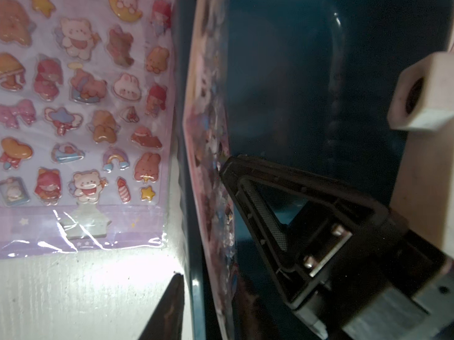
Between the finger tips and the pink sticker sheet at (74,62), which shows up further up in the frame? The pink sticker sheet at (74,62)
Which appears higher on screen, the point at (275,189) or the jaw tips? The point at (275,189)
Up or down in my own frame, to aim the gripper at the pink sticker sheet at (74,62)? Up
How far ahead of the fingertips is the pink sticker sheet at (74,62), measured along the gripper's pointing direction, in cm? 6.1 cm
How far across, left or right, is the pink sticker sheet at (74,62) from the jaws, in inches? Left: 2.8 in
